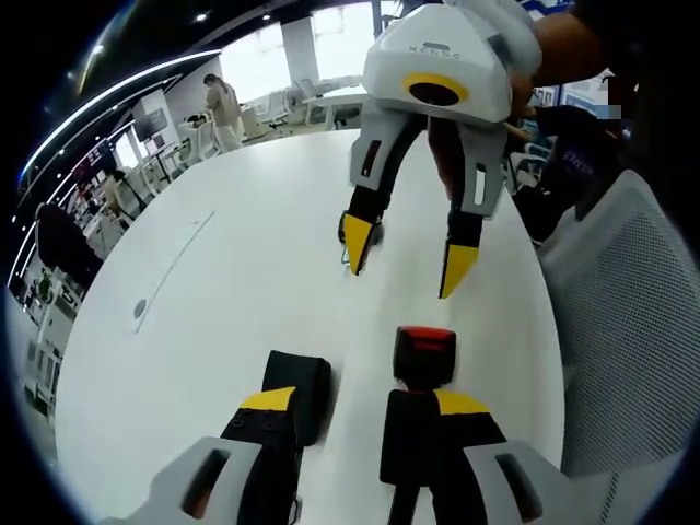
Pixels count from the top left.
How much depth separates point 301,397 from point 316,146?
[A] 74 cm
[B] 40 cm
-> [B]
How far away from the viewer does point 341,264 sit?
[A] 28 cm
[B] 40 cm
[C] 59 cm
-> [A]
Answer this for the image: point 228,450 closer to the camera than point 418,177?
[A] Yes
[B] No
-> [A]
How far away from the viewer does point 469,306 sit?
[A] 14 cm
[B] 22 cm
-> [B]
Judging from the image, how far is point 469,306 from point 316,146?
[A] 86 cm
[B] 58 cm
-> [B]
